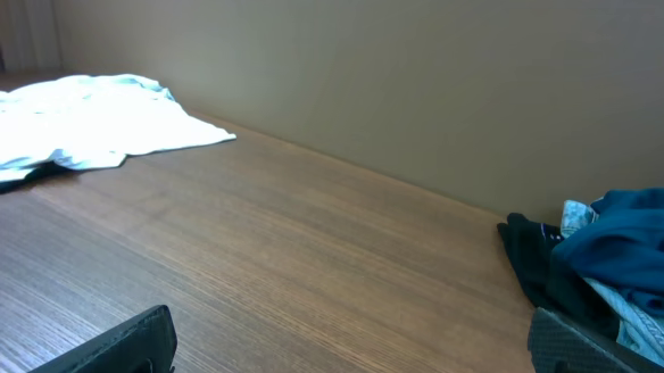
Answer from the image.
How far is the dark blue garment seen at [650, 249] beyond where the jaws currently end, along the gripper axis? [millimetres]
I'd say 216 mm.
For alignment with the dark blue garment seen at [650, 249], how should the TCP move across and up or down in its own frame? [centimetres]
The gripper should go 27 cm to the right and 12 cm down.
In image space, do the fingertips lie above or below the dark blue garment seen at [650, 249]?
The fingertips appear below the dark blue garment seen at [650, 249] in the image.
